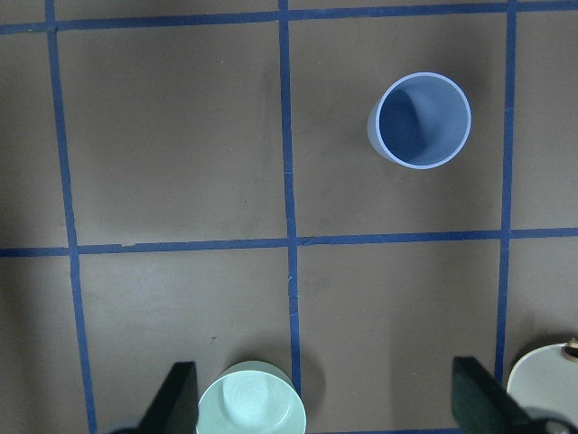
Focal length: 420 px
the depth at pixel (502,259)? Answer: I'd estimate 0.467 metres.
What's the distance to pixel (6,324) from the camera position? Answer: It's 0.481 metres away.
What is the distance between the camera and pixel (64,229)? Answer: Pixel (64,229) sits about 0.464 metres away.
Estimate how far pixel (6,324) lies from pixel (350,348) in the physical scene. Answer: approx 0.397 metres
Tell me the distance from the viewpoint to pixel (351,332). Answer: Somewhere near 0.481 metres.
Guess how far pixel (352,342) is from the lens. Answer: It's about 0.483 metres away.
